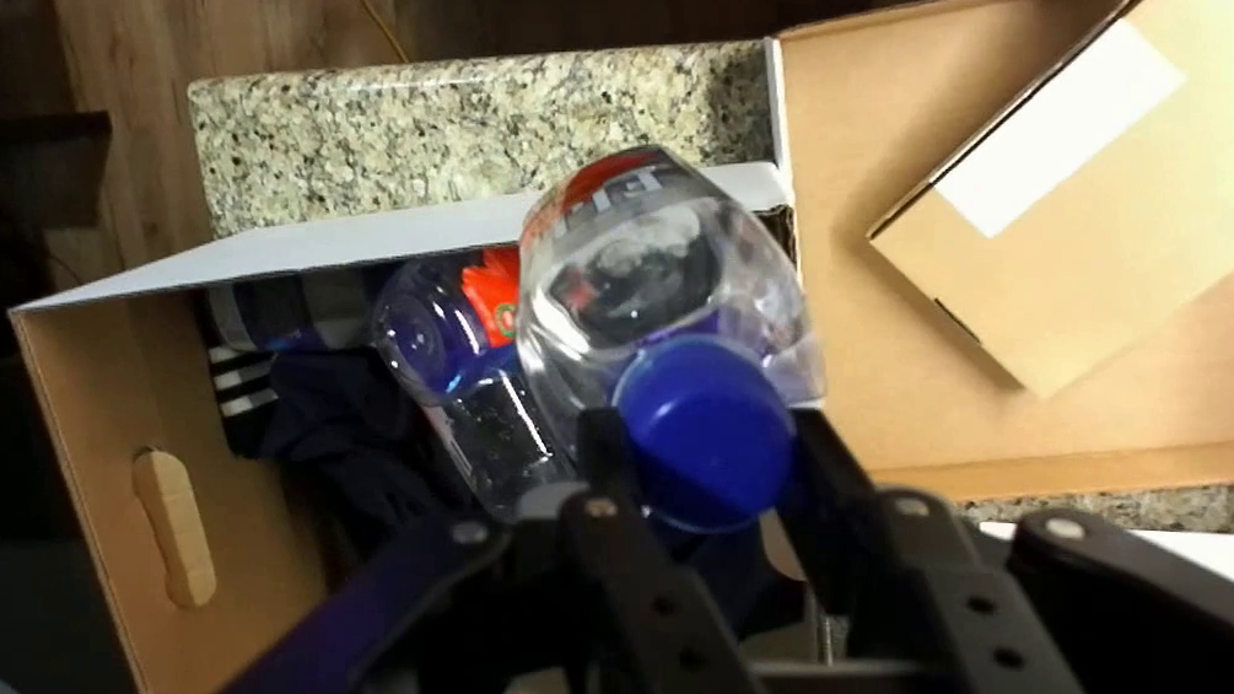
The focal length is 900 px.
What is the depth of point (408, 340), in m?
0.425
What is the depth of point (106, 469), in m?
0.514
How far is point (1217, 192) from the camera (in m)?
0.522
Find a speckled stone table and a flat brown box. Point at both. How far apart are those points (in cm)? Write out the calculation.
Speckled stone table: at (492, 117), depth ≈ 63.9 cm
Flat brown box: at (1130, 215), depth ≈ 54.1 cm
Difference in the image plane ≈ 39.9 cm
Depth difference = 63.9 - 54.1 = 9.8 cm
Straight-line distance = √(difference in the image plane² + depth difference²) = √(39.9² + 9.8²) = 41.1 cm
